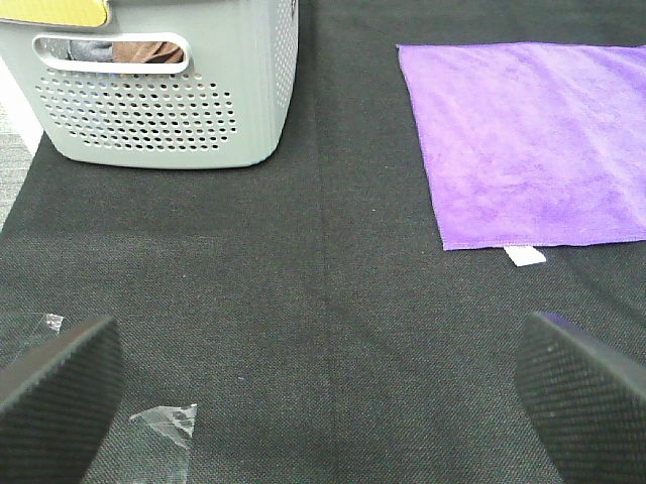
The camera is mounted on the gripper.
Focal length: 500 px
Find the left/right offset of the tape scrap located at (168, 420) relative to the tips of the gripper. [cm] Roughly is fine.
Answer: left by 11 centimetres
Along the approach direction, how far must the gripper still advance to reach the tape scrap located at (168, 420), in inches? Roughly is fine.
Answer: 7 inches
